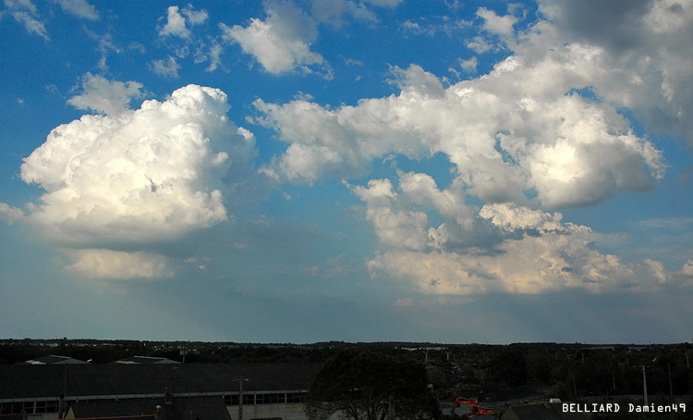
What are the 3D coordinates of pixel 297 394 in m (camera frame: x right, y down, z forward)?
(-5.81, 21.65, 74.31)

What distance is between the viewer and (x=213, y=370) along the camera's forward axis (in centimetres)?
7556

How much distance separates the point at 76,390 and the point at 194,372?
1380cm

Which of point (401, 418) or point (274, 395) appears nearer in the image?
point (401, 418)

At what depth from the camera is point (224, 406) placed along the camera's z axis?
60.0m

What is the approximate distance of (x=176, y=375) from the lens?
71.9 metres

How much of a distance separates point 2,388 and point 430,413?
136ft

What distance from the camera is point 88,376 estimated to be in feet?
221

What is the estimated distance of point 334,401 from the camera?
59.9 meters

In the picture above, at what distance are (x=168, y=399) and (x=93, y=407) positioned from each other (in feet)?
23.1

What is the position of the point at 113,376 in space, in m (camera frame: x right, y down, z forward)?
(-25.45, 18.09, 69.00)

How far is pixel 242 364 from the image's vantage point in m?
78.8

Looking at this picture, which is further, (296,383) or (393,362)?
(296,383)

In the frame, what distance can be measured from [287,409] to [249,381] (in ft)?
18.0

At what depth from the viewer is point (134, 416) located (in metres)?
48.2

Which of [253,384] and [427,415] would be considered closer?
[427,415]

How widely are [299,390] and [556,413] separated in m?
28.7

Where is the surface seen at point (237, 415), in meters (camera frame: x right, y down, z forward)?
(-11.93, 22.40, 68.94)

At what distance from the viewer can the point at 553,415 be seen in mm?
65750

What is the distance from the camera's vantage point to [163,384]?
68625 mm

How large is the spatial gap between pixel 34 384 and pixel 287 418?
27.1 meters
